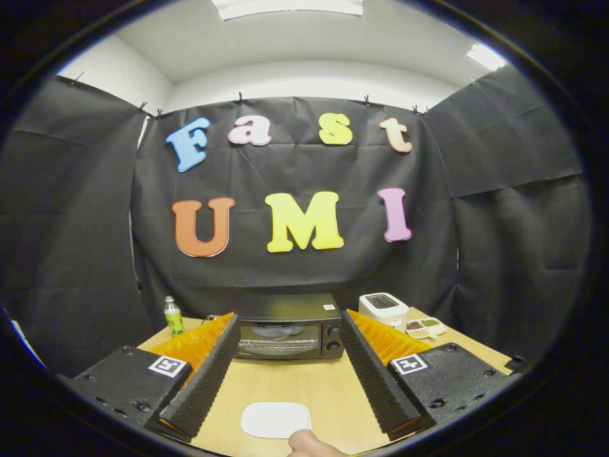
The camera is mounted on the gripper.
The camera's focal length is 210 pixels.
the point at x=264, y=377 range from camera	16.1 inches
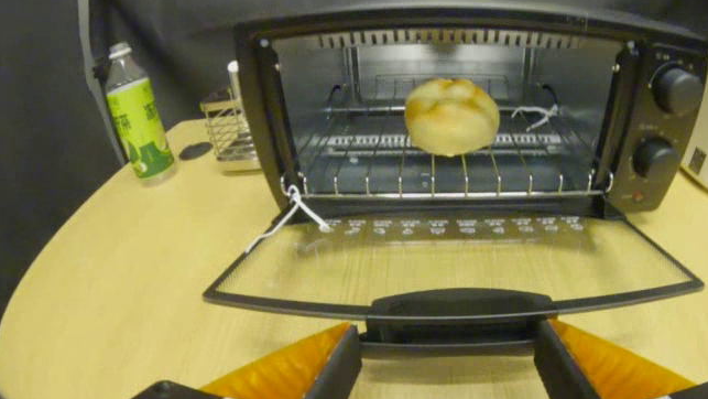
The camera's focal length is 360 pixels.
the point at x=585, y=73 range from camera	8.8 inches
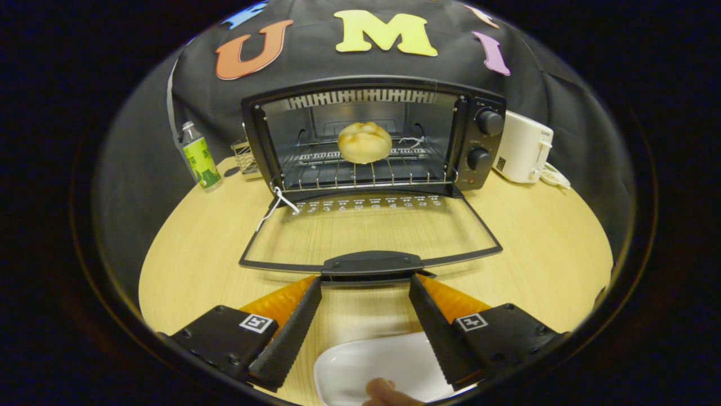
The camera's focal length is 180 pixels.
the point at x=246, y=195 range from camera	11.9 inches
